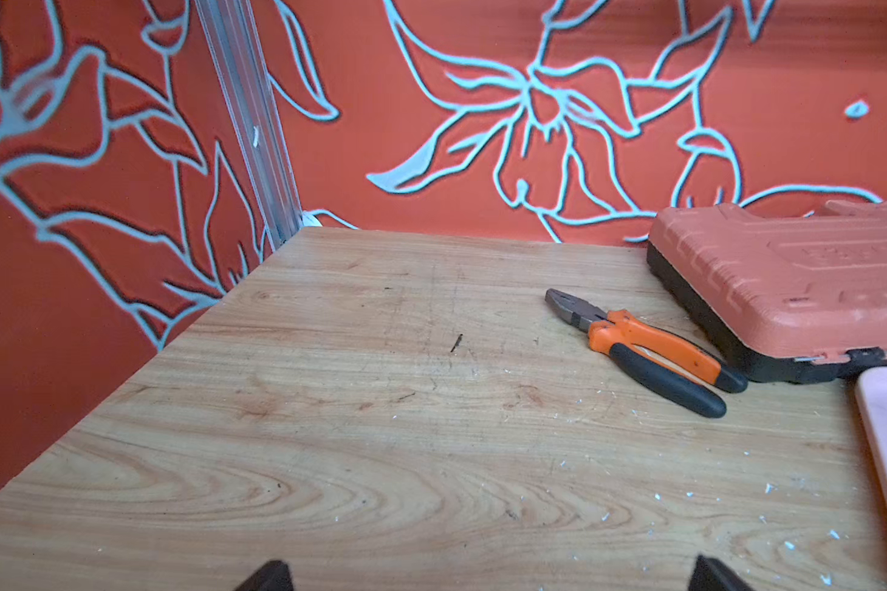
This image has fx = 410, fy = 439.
If the camera rolled a half turn around its lens axis, which side of the image would the orange case at 841,291 be on, left or right?
Options: right | left
left

If this photo were flipped top to bottom, which half would the part of the orange case at 841,291 appear in, left or right?
Options: right | left
right

